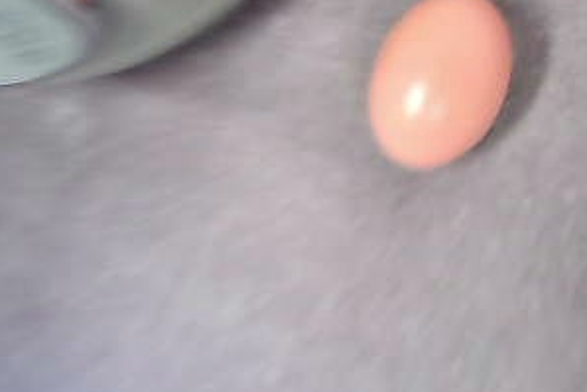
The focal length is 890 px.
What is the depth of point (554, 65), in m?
0.301
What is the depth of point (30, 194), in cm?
35.5
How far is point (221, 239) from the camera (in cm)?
32.6
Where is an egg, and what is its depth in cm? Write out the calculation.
Location: (444, 60)
Edge pixels: (378, 54), (502, 104)
Apparent span = sqrt((502 - 378)^2 + (104 - 54)^2) = 134 px
True span: about 4.3 cm
Distance = focal length * true span / apparent span = 890 * 4.3 / 134 = 28.6 cm
